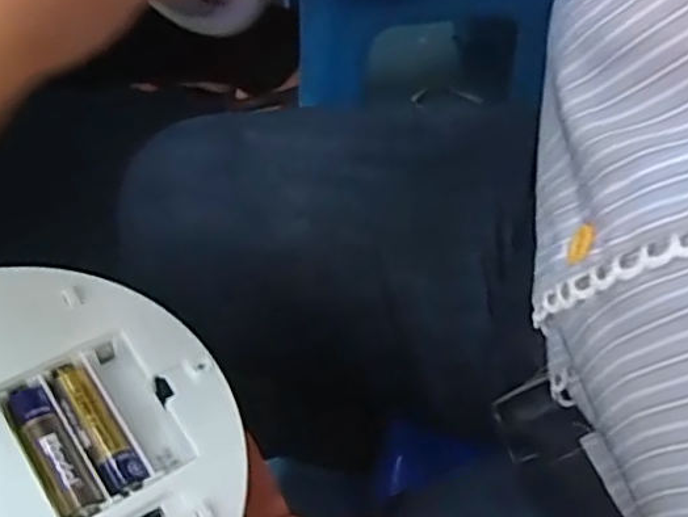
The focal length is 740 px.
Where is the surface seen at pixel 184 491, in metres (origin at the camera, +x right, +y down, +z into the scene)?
(-0.051, 0.075, 0.229)

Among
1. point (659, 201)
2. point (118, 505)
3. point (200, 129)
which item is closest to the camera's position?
point (659, 201)

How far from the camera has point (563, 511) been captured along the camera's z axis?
34.4 cm

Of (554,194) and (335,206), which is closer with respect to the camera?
(554,194)

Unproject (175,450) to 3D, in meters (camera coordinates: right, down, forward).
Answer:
(-0.057, 0.065, 0.241)

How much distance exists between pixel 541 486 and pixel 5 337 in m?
0.253

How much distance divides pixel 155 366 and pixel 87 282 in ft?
0.137

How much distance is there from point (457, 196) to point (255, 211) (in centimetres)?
12.1

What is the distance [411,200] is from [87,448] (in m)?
0.271

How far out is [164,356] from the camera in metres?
0.257

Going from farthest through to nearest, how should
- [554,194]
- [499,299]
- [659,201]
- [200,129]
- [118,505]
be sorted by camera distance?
[200,129] > [499,299] > [554,194] > [118,505] > [659,201]

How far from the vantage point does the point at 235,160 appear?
469 mm

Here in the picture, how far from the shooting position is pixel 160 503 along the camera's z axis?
0.226 metres

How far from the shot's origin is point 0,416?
236mm

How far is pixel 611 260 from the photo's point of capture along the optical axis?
0.213 meters

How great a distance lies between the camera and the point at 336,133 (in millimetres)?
475

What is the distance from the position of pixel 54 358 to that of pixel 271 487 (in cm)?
8.8

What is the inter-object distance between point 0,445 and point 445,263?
0.287 meters

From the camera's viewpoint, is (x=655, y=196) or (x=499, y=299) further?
(x=499, y=299)

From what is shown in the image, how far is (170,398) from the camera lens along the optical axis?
0.249 m

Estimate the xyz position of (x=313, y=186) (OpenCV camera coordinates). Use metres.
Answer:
(-0.019, -0.042, 0.460)

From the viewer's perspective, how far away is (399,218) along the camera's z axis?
1.509 ft

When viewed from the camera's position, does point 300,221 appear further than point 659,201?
Yes
